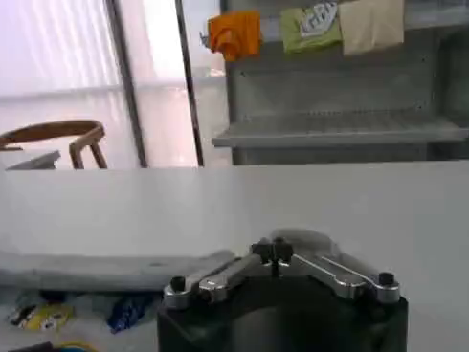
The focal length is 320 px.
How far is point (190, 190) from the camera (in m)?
0.549
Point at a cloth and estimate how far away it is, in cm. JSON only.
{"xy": [369, 17], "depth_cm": 99.1}
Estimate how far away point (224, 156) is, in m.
1.388
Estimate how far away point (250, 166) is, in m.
0.645
